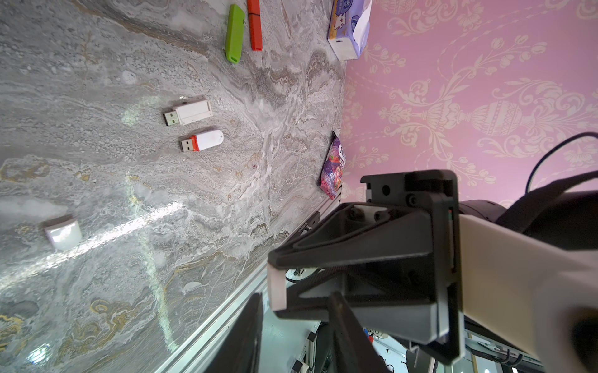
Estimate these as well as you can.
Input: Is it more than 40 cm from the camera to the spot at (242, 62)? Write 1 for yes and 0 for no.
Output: 0
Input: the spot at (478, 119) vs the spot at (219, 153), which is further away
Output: The spot at (478, 119) is further away.
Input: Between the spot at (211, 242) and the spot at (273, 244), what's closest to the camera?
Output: Should be the spot at (211, 242).
